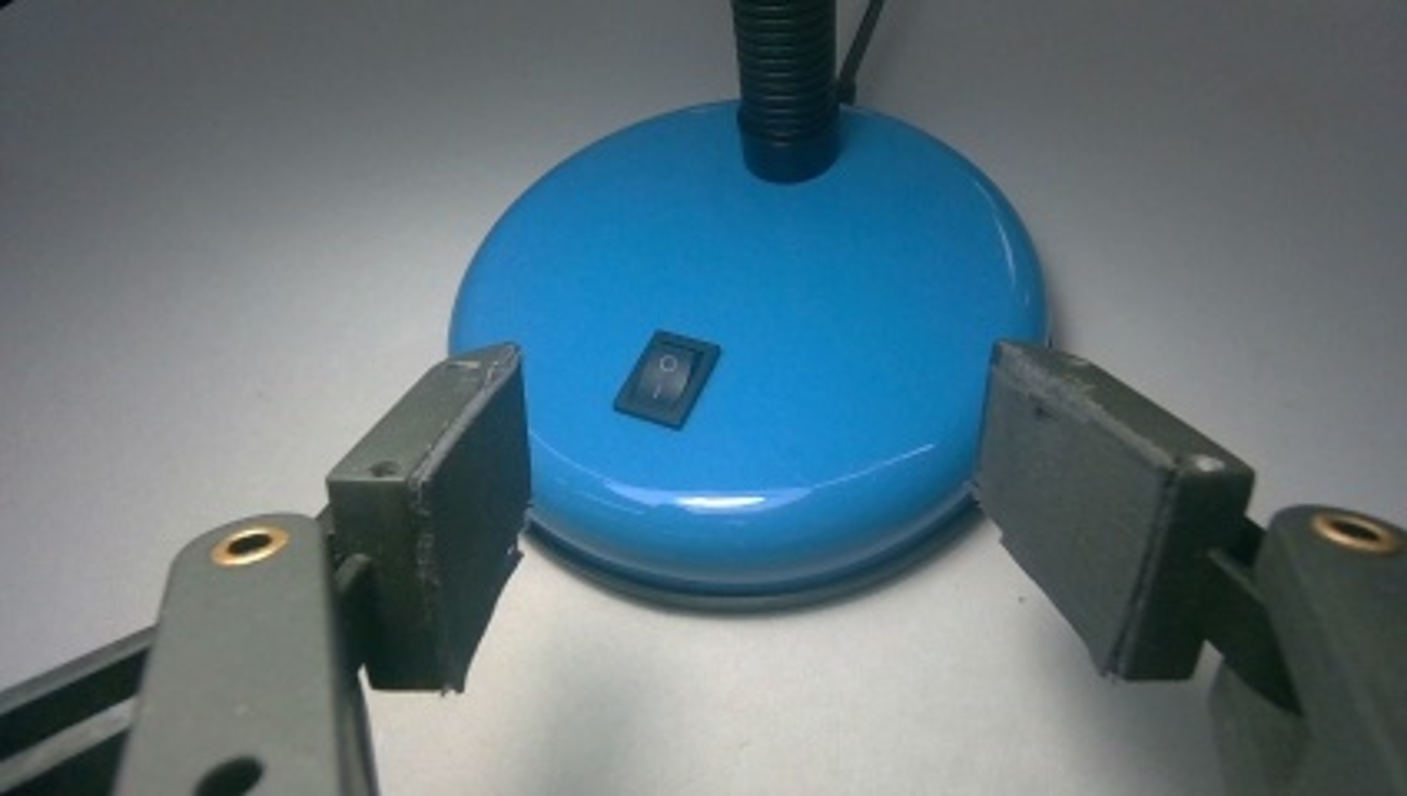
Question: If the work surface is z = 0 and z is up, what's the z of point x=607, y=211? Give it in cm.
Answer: approximately 2.6 centimetres

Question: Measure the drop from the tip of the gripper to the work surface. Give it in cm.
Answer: approximately 4.6 centimetres

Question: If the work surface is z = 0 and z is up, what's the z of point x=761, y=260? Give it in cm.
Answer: approximately 2.5 centimetres

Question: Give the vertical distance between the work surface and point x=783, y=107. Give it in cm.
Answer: approximately 4.4 centimetres

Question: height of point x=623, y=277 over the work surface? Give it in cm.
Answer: approximately 2.6 centimetres

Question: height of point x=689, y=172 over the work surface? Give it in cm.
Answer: approximately 2.6 centimetres

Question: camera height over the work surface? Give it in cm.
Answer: approximately 14.3 centimetres

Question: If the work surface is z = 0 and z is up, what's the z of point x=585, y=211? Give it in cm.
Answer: approximately 2.6 centimetres

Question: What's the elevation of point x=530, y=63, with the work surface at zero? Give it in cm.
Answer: approximately 0.0 centimetres

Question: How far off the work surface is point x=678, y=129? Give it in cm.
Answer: approximately 2.6 centimetres

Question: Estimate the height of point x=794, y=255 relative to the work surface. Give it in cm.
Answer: approximately 2.5 centimetres

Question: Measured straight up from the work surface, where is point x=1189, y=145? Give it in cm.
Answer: approximately 0.0 centimetres

